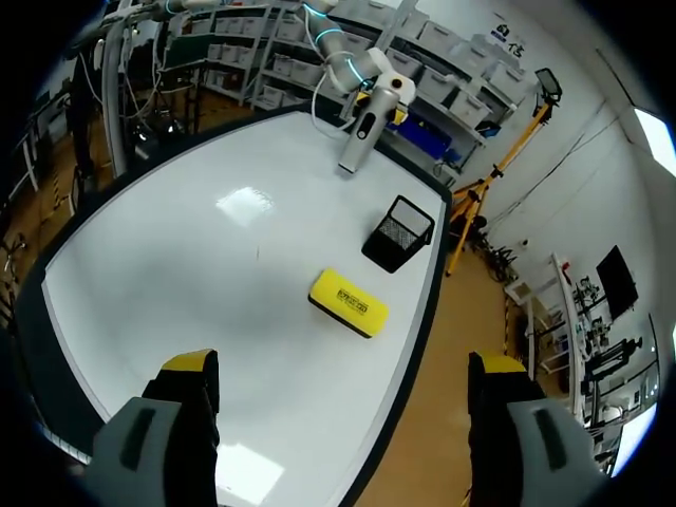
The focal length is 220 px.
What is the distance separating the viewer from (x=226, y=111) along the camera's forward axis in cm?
190.2

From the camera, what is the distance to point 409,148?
1.907m

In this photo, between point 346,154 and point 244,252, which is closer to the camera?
point 244,252

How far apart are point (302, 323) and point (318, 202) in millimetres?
238

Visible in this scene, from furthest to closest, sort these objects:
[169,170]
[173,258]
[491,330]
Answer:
[491,330] > [169,170] > [173,258]

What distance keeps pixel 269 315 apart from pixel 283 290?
1.59 inches

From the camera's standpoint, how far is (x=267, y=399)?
20.8cm

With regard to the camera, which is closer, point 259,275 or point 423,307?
point 259,275

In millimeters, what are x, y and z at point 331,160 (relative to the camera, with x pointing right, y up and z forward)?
(-31, 248, 523)

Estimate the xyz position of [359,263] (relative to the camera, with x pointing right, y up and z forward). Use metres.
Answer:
(0.027, -0.008, 0.372)

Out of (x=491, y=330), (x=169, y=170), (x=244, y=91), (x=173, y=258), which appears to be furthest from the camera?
(x=244, y=91)

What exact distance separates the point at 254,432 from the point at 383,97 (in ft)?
1.698

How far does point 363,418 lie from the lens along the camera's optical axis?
0.233 m

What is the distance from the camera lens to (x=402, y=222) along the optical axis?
375mm

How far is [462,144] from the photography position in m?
1.747

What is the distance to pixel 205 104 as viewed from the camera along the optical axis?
6.180 ft

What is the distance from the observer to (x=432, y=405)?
105.0 cm

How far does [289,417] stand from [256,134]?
0.593m

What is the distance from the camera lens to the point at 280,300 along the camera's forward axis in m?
0.285

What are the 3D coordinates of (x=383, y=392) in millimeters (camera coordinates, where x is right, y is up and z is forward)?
(56, -184, 264)

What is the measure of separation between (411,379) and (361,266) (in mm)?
201

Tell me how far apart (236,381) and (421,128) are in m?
1.874

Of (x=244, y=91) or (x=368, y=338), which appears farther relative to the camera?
(x=244, y=91)
